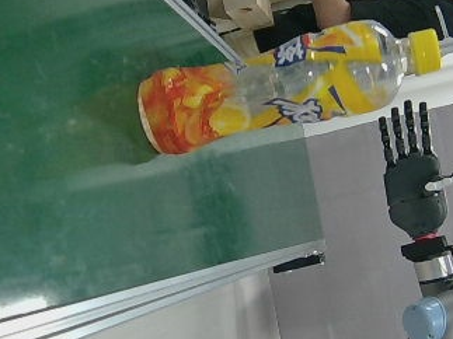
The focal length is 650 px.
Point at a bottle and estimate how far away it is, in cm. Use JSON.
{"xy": [345, 69], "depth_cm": 47.7}
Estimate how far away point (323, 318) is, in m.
1.65
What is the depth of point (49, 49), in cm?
34.6
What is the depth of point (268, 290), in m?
1.66
